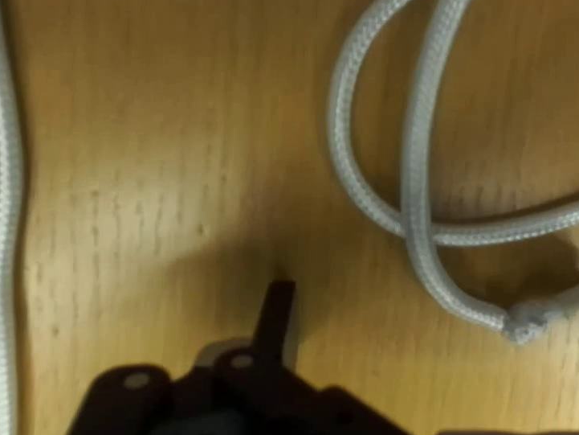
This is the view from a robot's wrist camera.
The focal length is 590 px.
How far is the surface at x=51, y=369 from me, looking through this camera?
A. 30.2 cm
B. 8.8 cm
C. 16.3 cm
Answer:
C
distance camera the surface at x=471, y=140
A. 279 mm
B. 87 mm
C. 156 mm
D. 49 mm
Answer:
C
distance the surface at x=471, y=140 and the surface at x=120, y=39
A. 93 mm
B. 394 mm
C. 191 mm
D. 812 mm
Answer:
A
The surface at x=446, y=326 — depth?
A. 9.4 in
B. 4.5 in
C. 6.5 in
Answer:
C
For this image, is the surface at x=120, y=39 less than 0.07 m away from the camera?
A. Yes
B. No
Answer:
B
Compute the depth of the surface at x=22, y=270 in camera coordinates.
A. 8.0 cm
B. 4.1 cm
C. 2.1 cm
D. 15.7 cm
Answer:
D
